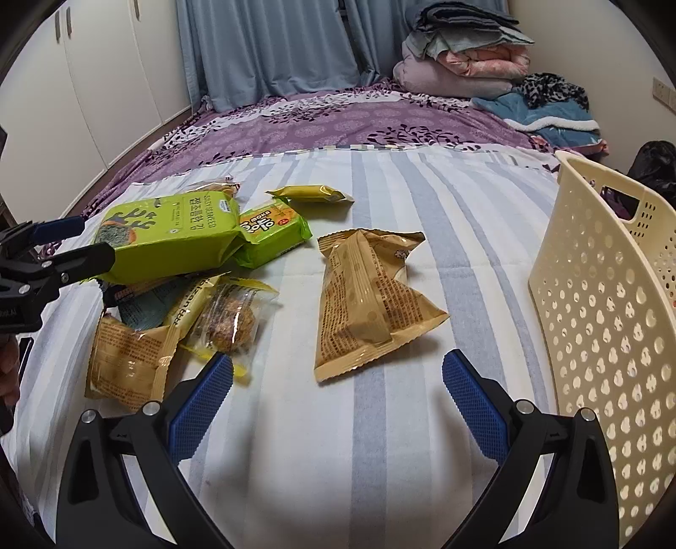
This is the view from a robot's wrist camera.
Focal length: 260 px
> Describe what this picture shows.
Several packaged snacks lie on a bed between the open jaws of a gripper, with a cream perforated basket on the right and folded bedding and clothes in the background.
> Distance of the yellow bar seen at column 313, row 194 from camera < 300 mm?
Yes
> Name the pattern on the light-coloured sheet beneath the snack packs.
Blue and white stripes
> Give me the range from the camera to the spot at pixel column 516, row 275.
It's roughly 173 mm from the lens.
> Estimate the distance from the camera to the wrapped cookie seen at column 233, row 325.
151 mm from the camera.
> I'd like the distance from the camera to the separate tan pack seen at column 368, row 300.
It's roughly 137 mm from the lens.
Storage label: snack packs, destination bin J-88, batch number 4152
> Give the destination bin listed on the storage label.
The destination bin is J-88.
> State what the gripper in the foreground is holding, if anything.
The gripper in the foreground is open and not holding anything.
